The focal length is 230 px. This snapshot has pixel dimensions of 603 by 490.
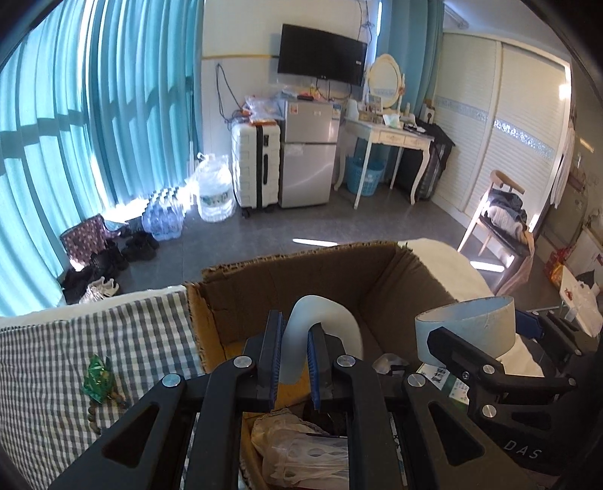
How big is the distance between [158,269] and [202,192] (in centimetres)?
58.0

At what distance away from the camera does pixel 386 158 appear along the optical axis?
203.4cm

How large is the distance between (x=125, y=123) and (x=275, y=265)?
6.260 feet

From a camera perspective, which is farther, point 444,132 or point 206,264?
point 444,132

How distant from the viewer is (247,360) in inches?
3.00

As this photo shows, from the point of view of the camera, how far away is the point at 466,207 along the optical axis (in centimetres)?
179.4

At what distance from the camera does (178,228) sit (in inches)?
55.25

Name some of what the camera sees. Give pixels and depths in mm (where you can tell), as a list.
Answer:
- checked cloth [75,358]
- fridge [307,151]: 1460 mm
- suitcase [256,162]: 1384 mm
- green wrapper [97,377]
- dressing table [388,136]: 1482 mm
- bag [302,456]: 153 mm

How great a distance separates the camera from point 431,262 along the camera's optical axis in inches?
17.50

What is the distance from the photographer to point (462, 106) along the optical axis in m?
1.417

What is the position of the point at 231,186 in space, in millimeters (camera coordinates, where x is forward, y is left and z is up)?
(1494, 409, 493)

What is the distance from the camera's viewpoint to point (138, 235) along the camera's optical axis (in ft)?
4.152

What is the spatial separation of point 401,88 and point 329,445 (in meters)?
2.397

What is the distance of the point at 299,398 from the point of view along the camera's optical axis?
242mm

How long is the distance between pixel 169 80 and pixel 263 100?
76.3 cm

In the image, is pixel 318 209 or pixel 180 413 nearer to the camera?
pixel 180 413

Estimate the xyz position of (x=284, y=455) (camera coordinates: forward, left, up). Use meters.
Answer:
(0.154, 0.007, -0.178)
